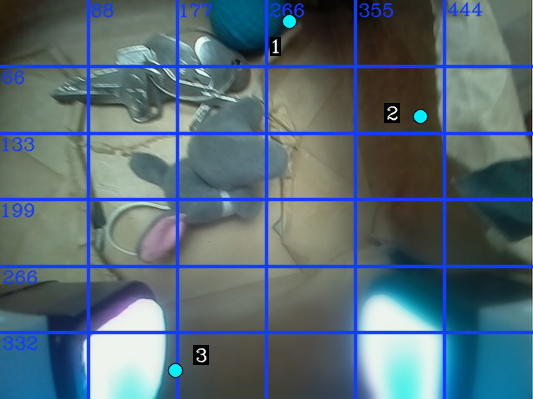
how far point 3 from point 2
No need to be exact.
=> 191 millimeters
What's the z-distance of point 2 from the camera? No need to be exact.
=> 142 millimeters
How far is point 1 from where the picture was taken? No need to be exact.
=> 151 millimeters
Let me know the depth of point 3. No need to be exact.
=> 145 millimeters
